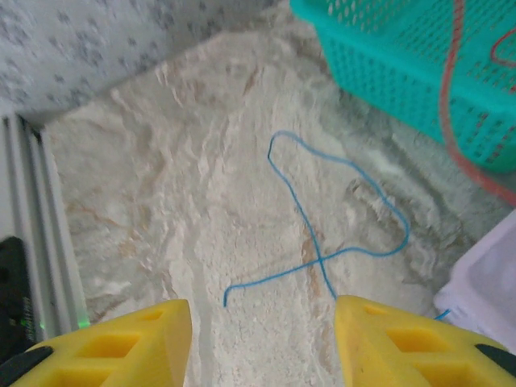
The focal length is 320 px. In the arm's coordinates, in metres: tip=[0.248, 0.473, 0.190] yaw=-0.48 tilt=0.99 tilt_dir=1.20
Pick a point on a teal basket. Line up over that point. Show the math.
Teal basket: at (385, 47)
Spot straight below the gripper: (301, 354)
Offset right in the image ≈ 0.083 m
Offset up in the image ≈ 0.184 m
Image right, in the arm's axes = (cos(yaw), sin(yaw)) = (cos(-0.48), sin(-0.48)) = (0.887, -0.462)
Image up, in the arm's axes = (-sin(yaw), cos(yaw)) = (0.462, 0.887)
Move = offset right × image right + offset up × image up = 0.083 × (0.887, -0.462) + 0.184 × (0.462, 0.887) = (0.159, 0.125) m
Target = tip + move = (0.248, 0.473) + (0.159, 0.125) = (0.407, 0.598) m
Length of the move = √(0.159² + 0.125²) = 0.202 m
Already lined up (within 0.02 m)? 0.202 ≥ 0.02, so no
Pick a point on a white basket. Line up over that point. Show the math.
White basket: at (473, 314)
Spot straight below the gripper: (301, 354)
Offset right in the image ≈ 0.094 m
Offset up in the image ≈ 0.010 m
Image right, in the arm's axes = (cos(yaw), sin(yaw)) = (cos(-0.48), sin(-0.48)) = (0.887, -0.462)
Image up, in the arm's axes = (-sin(yaw), cos(yaw)) = (0.462, 0.887)
Move = offset right × image right + offset up × image up = 0.094 × (0.887, -0.462) + 0.010 × (0.462, 0.887) = (0.088, -0.035) m
Target = tip + move = (0.248, 0.473) + (0.088, -0.035) = (0.336, 0.438) m
Length of the move = √(0.088² + (-0.035)²) = 0.095 m
Already lined up (within 0.02 m)? 0.095 ≥ 0.02, so no
